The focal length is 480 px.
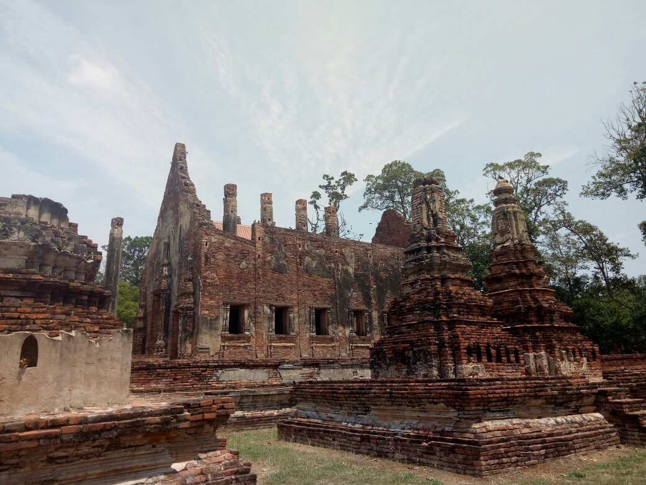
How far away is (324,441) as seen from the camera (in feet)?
26.1

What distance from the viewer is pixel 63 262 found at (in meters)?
5.65

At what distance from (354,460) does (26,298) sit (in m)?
4.66

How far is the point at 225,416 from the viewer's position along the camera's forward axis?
14.5 ft

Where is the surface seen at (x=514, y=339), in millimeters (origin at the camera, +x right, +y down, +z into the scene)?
(3718, 1892, 9375)

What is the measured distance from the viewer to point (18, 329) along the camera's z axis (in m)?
4.36

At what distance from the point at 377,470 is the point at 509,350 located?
4.24 metres

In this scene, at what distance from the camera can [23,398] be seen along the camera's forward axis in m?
3.98

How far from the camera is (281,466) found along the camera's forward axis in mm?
6504

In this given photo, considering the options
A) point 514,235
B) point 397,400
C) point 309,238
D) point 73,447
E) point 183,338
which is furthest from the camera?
point 309,238

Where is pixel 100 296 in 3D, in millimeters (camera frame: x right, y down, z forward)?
(-2747, 672, 5957)

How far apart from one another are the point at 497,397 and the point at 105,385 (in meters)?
4.62

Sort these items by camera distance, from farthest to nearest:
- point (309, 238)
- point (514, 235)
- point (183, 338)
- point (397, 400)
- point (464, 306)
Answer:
point (309, 238) > point (183, 338) > point (514, 235) > point (464, 306) > point (397, 400)

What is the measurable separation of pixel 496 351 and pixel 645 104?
17.5 meters

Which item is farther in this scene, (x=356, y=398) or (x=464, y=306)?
(x=464, y=306)

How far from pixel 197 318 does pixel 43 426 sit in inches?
512

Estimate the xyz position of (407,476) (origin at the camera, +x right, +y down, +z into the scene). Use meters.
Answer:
(0.99, 2.74, 5.64)

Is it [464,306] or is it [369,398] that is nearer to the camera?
[369,398]

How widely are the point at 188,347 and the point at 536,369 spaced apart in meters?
10.7

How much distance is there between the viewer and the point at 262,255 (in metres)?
18.2

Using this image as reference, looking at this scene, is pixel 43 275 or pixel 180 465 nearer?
pixel 180 465

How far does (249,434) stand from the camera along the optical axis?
9.92m

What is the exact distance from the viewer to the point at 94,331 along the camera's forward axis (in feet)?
15.8
